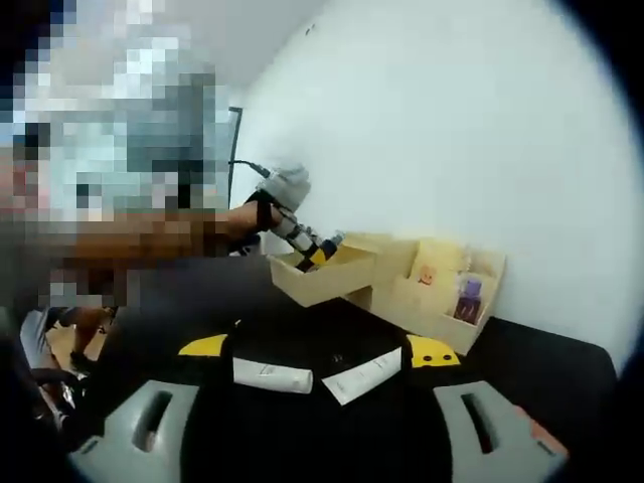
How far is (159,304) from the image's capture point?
0.325 metres

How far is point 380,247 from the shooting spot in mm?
388

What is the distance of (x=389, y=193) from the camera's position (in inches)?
23.49

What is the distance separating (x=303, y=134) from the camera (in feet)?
3.294

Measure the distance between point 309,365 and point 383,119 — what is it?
69.2 cm

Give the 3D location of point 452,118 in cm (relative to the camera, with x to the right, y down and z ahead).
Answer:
(33.9, -31.8, 40.1)

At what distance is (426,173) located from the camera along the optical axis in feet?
1.611

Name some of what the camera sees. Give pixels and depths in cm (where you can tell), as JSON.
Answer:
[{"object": "bottle", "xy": [328, 243]}, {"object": "pulled-out drawer", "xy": [327, 274], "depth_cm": 33.0}, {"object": "black table", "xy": [543, 372]}, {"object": "stepped wooden organizer", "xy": [448, 287], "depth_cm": 35.8}]

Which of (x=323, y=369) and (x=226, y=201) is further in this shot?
(x=226, y=201)

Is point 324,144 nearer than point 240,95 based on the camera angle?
Yes

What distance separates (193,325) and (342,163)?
0.713 meters

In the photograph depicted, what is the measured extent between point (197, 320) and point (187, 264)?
400 millimetres

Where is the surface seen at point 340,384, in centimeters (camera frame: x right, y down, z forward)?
(2.2, 15.9, 19.7)

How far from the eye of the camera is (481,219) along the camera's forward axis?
0.378 m

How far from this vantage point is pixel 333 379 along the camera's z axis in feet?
0.679

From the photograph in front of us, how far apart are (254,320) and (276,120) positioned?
1.411 m

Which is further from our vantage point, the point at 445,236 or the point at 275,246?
the point at 275,246

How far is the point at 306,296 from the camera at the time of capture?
0.314 meters
